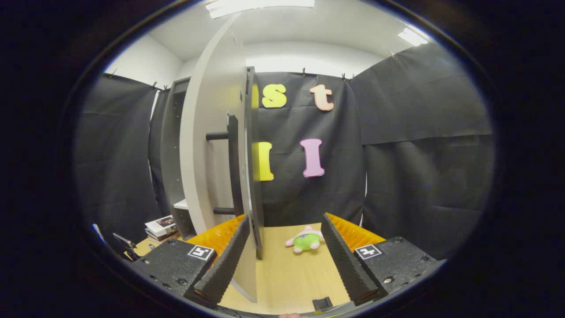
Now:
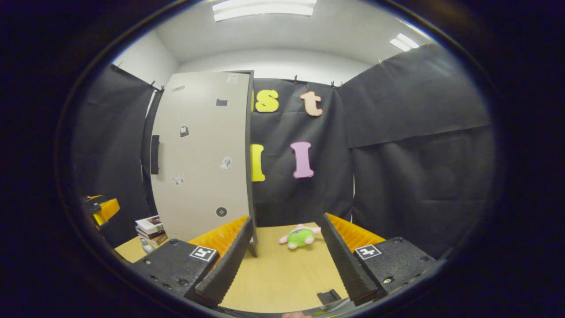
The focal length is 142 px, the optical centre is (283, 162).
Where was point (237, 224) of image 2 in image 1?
moved
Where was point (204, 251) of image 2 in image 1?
on the gripper
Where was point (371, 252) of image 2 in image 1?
on the gripper
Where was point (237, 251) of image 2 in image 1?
on the gripper
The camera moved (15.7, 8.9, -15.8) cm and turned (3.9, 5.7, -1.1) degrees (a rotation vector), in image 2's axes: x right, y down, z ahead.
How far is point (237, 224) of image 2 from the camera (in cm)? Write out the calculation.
Same point in image 1: it moved, so can't triangulate
Estimated depth ≈ 13.3 cm
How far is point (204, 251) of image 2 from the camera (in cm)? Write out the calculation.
Same point in image 1: it moves with the camera, so can't triangulate
Estimated depth ≈ 6.7 cm
